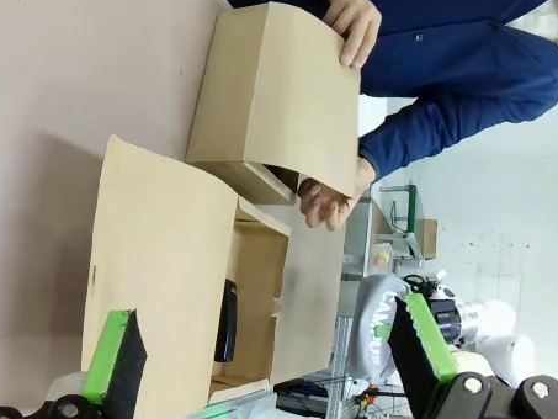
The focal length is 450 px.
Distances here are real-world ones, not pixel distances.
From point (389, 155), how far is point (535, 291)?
306.6cm

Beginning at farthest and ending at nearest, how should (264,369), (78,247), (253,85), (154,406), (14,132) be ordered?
1. (264,369)
2. (253,85)
3. (78,247)
4. (154,406)
5. (14,132)

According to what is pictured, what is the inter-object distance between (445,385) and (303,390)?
2390mm

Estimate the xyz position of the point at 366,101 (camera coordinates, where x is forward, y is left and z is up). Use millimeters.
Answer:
(1558, -318, 385)

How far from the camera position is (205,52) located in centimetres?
58.4

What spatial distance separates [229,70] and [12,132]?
31.1 centimetres

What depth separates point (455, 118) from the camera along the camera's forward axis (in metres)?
0.82

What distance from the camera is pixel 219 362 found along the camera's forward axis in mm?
633

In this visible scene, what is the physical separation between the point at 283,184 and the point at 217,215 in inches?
8.81

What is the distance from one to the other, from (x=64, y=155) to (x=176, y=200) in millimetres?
114

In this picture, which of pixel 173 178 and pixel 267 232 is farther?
pixel 267 232

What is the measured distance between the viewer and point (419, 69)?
2.547ft

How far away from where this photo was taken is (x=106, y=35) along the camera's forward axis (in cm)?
41.4

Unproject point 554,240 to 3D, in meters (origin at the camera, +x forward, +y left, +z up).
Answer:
(3.169, -2.257, -0.263)

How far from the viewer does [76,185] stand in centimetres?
39.4

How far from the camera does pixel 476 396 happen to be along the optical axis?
90mm

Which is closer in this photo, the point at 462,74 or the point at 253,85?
the point at 253,85

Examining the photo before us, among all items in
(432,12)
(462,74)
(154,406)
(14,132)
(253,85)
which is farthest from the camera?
(462,74)

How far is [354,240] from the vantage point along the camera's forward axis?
227.1 cm

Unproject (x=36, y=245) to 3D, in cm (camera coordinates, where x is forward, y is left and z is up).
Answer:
(35.2, 21.2, -3.3)

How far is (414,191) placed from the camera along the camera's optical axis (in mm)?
2245

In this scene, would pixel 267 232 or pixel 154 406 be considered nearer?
pixel 154 406

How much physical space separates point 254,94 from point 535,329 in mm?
3425
